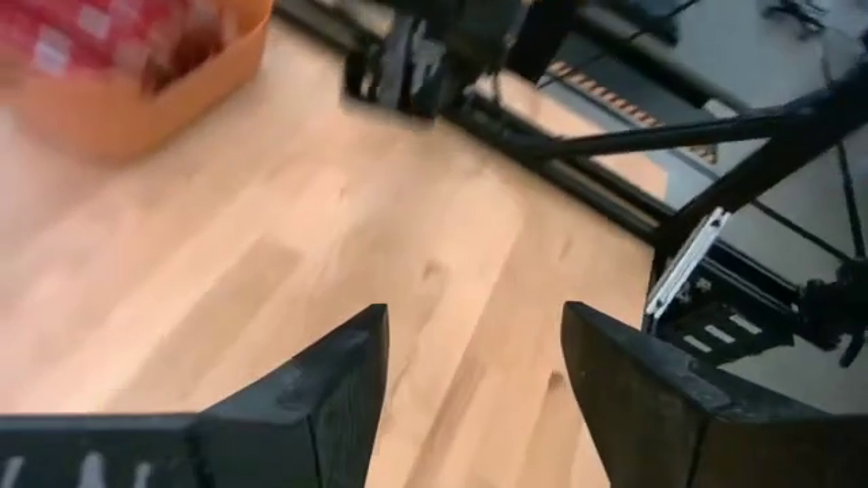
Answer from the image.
Operator: The orange tub at (x=129, y=82): how far in front of the fingers, along the direction the hand points? No need to be exact. Tell me briefly.
Robot: 11 inches in the pointing direction.
Operator: Where is the orange tub at (x=129, y=82) left-right relative to the gripper fingers, and how far? No need to be exact. Tell me briefly.
Robot: Should be 10 inches to the left.
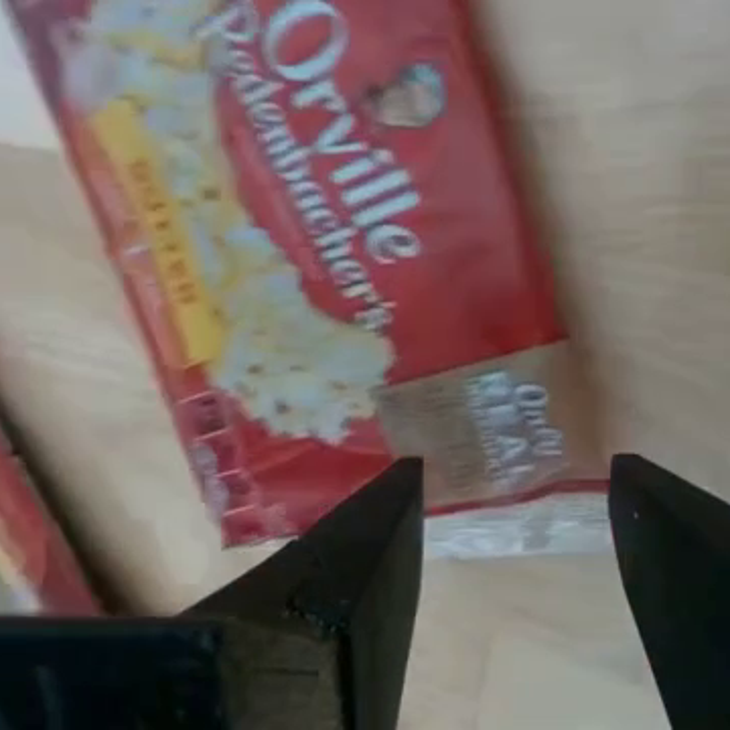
Operator: Where is the bag at (x=286, y=264) left-right relative to the gripper fingers, and how far? No need to be exact. Tell me briefly.
Robot: Should be 2 inches to the left.
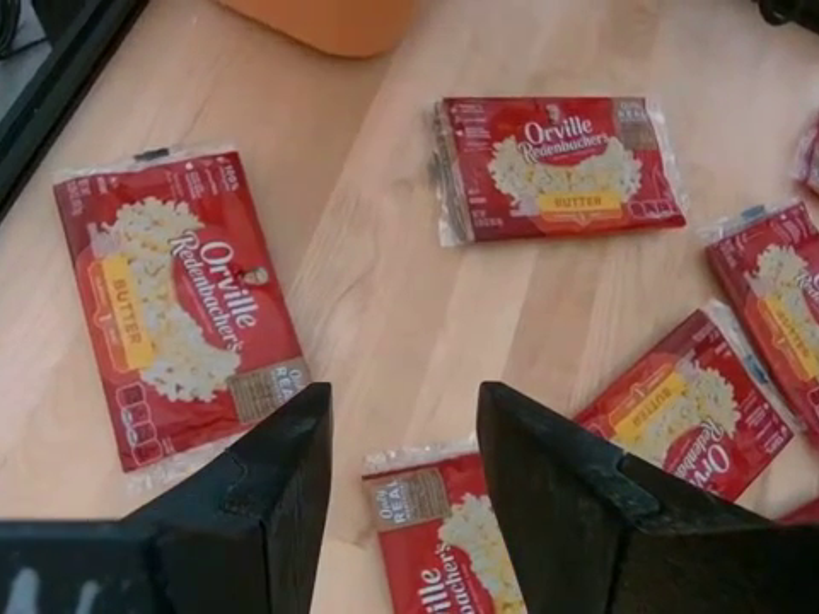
Operator: Where is the yellow strip at (x=127, y=292) left-right relative to the gripper fingers, and how far? No need to be exact. Tell me briefly.
Robot: Should be 5 inches to the left.
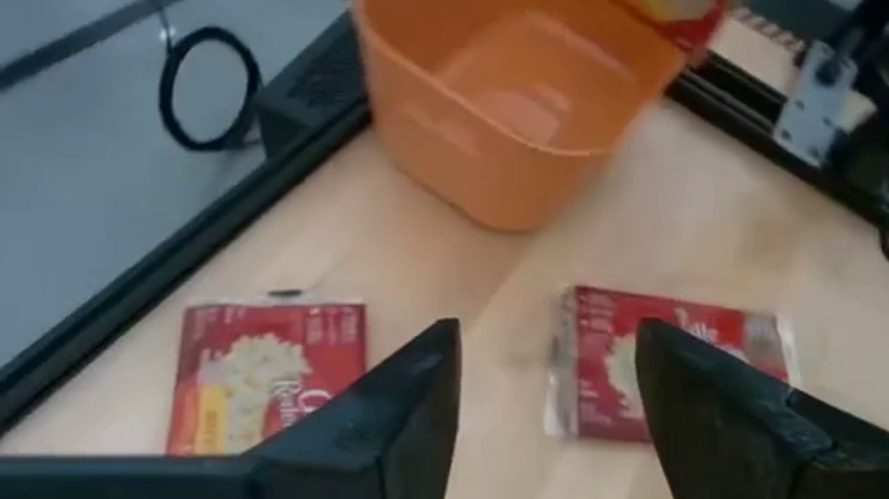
Operator: Where is the bag at (x=266, y=374) left-right relative to the gripper fingers, and how far? No need to be exact. Tell me briefly.
Robot: Should be 6 inches to the left.
